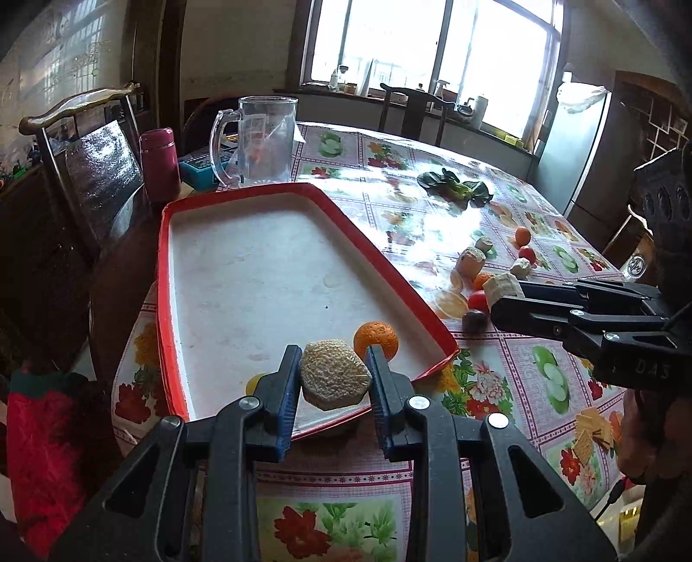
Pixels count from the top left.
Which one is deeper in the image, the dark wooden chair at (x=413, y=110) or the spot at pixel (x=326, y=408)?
the dark wooden chair at (x=413, y=110)
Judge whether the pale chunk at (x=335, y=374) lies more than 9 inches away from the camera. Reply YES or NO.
NO
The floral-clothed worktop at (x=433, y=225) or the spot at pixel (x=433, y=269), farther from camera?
the floral-clothed worktop at (x=433, y=225)
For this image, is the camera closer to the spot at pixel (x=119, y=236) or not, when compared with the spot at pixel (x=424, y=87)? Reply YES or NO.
YES
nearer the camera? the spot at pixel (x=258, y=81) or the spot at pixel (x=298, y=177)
the spot at pixel (x=298, y=177)
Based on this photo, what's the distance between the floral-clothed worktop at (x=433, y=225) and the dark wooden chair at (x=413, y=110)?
52.5 inches
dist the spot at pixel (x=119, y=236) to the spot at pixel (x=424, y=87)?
72.7 inches
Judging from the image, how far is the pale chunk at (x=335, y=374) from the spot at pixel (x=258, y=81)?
72.7 inches
